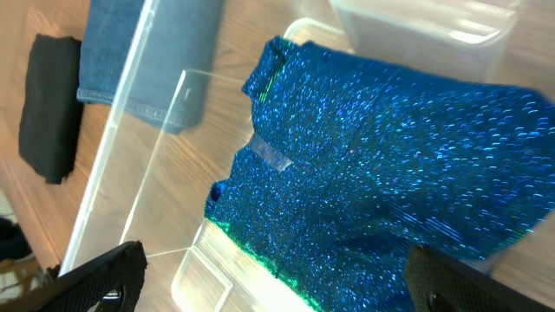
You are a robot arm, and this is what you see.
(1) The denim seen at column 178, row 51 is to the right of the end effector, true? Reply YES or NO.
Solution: NO.
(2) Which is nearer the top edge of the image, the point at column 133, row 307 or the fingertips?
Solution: The fingertips.
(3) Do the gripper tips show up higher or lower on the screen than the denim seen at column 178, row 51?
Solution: Lower.
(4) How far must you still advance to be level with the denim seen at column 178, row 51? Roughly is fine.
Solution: 25 centimeters.
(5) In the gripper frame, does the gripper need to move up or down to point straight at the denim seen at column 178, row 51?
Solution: Up.
